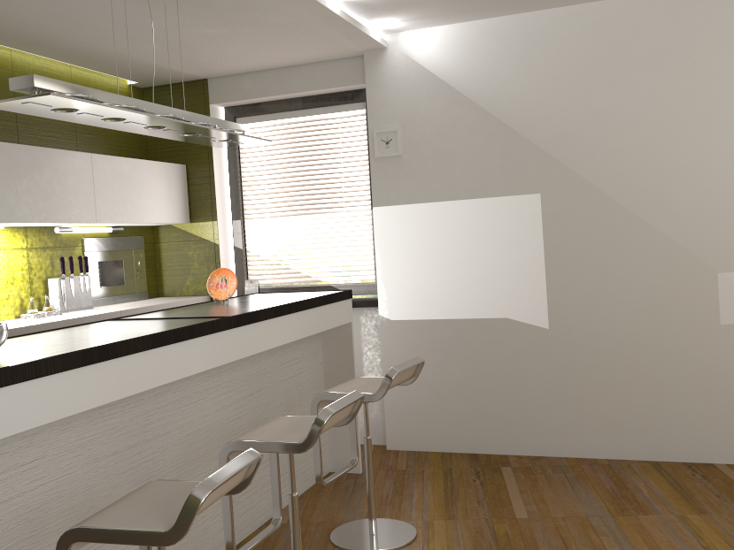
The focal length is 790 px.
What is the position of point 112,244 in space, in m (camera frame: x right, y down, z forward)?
(-1.78, -0.21, 5.46)

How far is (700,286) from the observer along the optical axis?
4.59 metres

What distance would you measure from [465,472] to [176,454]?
202cm

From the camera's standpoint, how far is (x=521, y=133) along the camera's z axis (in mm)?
4879

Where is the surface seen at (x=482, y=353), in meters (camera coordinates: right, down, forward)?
(0.74, 0.50, 5.05)

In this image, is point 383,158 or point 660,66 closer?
point 660,66

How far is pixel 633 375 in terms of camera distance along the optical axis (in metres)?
4.75

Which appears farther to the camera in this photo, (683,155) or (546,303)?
(546,303)

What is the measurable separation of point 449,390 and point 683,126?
213 cm

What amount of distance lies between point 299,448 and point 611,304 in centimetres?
270

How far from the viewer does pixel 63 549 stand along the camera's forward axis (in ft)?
6.56

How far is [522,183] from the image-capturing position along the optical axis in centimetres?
490

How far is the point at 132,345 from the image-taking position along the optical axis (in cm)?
272

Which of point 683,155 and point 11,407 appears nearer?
point 11,407

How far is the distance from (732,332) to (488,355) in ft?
4.66

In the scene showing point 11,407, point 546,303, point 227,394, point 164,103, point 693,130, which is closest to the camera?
point 11,407

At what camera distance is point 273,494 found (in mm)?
3199

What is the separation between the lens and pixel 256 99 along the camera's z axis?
18.5 ft

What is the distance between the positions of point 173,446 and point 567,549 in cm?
179

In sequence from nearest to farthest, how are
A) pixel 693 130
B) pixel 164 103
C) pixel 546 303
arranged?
pixel 693 130
pixel 546 303
pixel 164 103

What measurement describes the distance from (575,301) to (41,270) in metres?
3.30

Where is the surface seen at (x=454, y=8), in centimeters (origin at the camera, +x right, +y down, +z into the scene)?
(51, -156, 464)

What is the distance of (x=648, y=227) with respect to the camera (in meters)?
4.67
